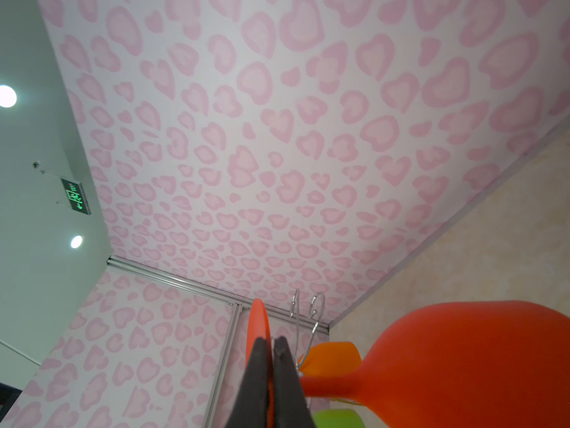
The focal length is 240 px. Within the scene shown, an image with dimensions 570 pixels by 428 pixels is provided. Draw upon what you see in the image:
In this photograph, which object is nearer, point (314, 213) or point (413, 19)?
point (413, 19)

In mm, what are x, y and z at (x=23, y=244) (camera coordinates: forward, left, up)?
(1661, 1979, -217)

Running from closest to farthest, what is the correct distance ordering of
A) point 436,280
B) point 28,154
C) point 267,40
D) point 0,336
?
point 267,40, point 436,280, point 28,154, point 0,336

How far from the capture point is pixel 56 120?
167.7cm

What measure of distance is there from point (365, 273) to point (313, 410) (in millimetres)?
522

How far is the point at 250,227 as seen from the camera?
2.404 ft

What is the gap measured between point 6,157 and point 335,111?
211.3 centimetres

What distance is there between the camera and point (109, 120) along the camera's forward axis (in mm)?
562

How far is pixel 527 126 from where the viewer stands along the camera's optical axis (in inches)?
17.78

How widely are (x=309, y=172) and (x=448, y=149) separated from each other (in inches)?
10.84

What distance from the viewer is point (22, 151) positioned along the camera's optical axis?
1499mm

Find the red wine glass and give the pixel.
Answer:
(482, 362)

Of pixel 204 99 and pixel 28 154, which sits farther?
pixel 28 154

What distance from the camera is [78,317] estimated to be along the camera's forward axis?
79.1 cm

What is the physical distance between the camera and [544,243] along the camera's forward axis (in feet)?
1.295

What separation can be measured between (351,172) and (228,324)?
741 mm

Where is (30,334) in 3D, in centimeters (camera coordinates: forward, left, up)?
(194.8, 226.0, -99.4)

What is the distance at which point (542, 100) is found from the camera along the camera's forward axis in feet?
1.390
